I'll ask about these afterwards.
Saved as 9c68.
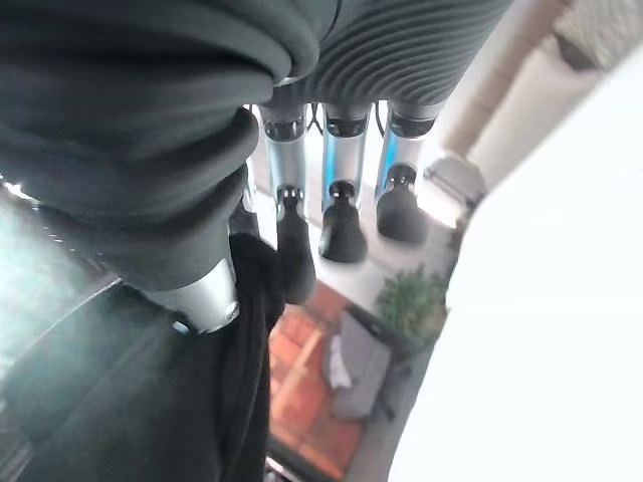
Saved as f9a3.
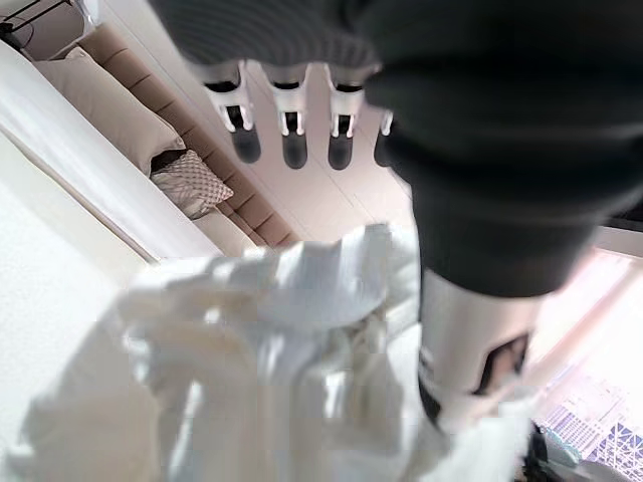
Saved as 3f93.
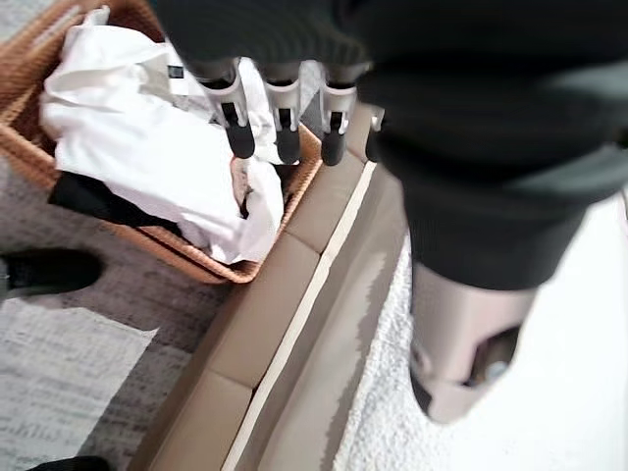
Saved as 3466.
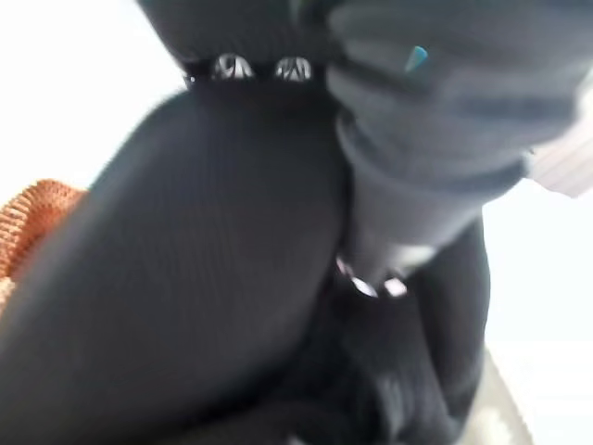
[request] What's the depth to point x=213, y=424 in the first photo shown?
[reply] Approx. 8.4 cm.
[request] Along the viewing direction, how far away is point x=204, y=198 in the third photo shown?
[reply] Approx. 38.0 cm.
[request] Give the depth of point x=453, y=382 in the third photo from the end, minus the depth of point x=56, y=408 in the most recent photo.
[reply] 2.3 cm.
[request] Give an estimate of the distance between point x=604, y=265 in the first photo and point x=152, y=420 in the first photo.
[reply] Approx. 84.5 cm.
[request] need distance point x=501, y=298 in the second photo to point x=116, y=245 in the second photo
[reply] Approx. 99.7 cm.
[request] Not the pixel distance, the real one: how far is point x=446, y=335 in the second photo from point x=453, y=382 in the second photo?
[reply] Approx. 1.5 cm.
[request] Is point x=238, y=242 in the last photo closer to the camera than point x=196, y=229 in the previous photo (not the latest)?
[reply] Yes.
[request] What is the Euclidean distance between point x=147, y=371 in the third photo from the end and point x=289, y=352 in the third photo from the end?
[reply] Approx. 7.9 cm.
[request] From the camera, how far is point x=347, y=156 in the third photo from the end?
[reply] Approx. 17.0 cm.
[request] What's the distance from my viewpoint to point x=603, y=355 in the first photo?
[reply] Approx. 53.4 cm.
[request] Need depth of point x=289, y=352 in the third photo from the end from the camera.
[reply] Approx. 16.0 cm.
